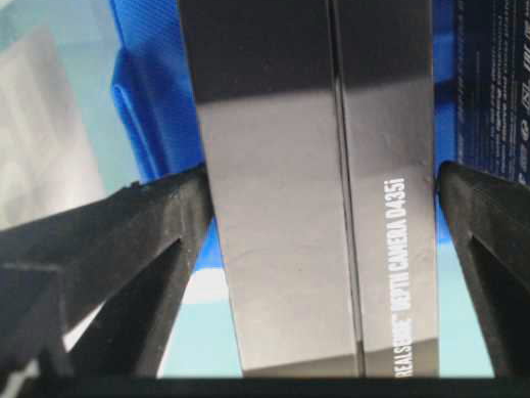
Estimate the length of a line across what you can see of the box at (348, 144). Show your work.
True size ≈ 5.2 cm
Edges: (204, 148), (434, 142)
Size in pixels = √((434 - 204)² + (148 - 142)²) = 230 px
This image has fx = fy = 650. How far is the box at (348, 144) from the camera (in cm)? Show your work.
Distance = focal length × true size / size in pixels = 650 × 5.2 / 230 = 14.7 cm
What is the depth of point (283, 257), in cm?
15.8
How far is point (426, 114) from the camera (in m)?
0.14
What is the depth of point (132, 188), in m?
0.14
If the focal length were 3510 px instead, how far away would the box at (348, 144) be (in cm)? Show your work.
Distance = focal length × true size / size in pixels = 3510 × 5.2 / 230 = 79.4 cm
